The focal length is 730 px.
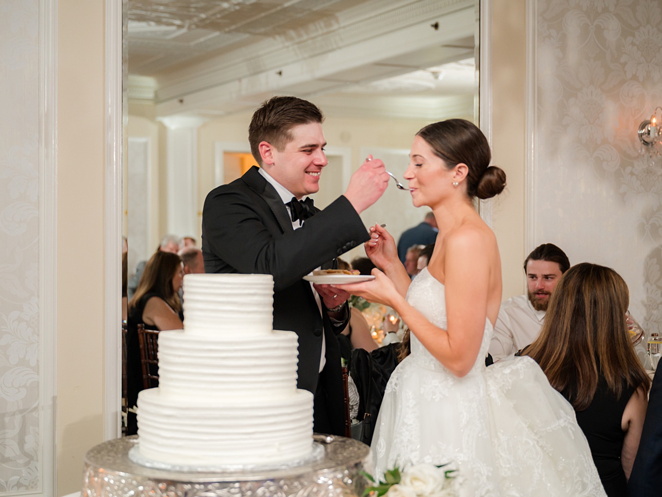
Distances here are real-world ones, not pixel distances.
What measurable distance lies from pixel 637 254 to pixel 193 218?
5228mm

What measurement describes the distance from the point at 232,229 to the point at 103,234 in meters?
1.62

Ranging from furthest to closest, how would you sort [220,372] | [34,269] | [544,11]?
[544,11] > [34,269] > [220,372]

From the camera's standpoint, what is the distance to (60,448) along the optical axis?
136 inches

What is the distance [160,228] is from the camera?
8.12 metres

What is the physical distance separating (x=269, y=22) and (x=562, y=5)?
8.99 feet

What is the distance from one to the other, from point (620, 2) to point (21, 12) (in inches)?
128

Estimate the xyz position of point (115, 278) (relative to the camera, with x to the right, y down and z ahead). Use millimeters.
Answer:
(-1038, 145, 3533)

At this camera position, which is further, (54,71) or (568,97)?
(568,97)

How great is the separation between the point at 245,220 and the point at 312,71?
4.78 m

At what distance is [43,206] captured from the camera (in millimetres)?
3441

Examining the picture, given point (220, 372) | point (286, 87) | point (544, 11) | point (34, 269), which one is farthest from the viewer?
point (286, 87)

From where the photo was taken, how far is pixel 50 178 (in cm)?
344

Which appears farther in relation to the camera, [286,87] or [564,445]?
[286,87]

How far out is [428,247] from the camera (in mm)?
4271

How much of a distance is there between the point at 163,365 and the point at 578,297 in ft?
5.12

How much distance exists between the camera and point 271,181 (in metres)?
2.40

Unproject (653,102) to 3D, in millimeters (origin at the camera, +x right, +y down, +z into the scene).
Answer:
(1915, -868, 4354)

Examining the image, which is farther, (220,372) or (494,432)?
(494,432)

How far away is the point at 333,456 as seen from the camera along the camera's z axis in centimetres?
146

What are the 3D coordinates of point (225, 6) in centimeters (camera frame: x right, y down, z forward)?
(-83, -190, 574)

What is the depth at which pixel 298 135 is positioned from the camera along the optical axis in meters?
2.37

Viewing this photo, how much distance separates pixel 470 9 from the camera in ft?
13.6
